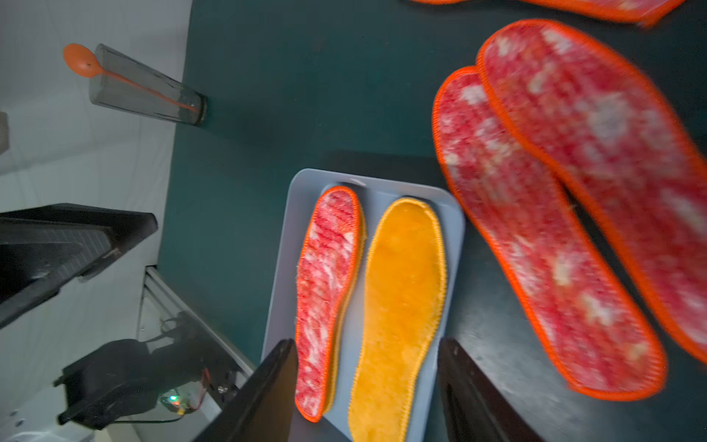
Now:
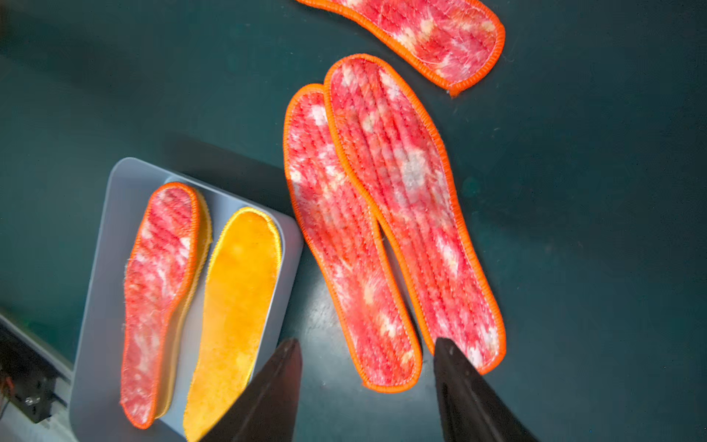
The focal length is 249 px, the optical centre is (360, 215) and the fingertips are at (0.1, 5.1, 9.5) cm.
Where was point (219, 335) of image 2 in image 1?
[382, 327]
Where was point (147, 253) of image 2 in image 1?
[314, 252]
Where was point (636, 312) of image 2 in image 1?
out of view
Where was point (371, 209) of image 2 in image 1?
[552, 174]
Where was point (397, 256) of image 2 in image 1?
[599, 222]
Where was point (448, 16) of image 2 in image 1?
out of view
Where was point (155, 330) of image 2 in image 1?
[323, 323]
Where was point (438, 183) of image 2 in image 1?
[650, 125]
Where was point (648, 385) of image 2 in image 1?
out of view
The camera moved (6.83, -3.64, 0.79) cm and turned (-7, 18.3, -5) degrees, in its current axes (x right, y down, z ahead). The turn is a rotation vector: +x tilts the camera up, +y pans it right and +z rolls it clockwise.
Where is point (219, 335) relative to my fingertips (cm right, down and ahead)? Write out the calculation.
Same point in image 1: (382, 327)
Lens distortion: small
Corrected for the turn = (382, 327) rotated by (7, -18.3, 5) degrees = (294, 293)
Parallax in x = 294 - 219 = 75 px
Pixels from centre = 294 - 360 = -66 px
Depth = (focal length * move right - pixels from centre * move ahead) / parallax = (249 * 6.83 - (-66) * 0.79) / 75 = (1700.67 - (-52.14)) / 75 = 1752.81 / 75 = 23.4 cm
Right of the camera: about -13.4 cm
Down from the camera: about 10.5 cm
From the fingertips = (right, down, depth) - fingertips = (-13.4, 10.5, 23.4) - (0.1, 5.1, 9.5) = (-13.5, 5.4, 13.9) cm
If I closed now, would that point be between the fingertips? no
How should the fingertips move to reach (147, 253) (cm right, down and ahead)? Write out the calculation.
Same point in image 1: (314, 252)
Lens distortion: small
Corrected for the turn = (314, 252) rotated by (7, -18.3, 5) degrees = (222, 215)
Parallax in x = 222 - 147 = 75 px
Pixels from centre = 222 - 360 = -138 px
Depth = (focal length * move right - pixels from centre * move ahead) / parallax = (249 * 6.83 - (-138) * 0.79) / 75 = (1700.67 - (-109.02)) / 75 = 1809.69 / 75 = 24.1 cm
Right of the camera: about -20.8 cm
Down from the camera: about 3.5 cm
From the fingertips = (right, down, depth) - fingertips = (-20.8, 3.5, 24.1) - (0.1, 5.1, 9.5) = (-20.9, -1.6, 14.6) cm
If I closed now, would that point be between the fingertips? no
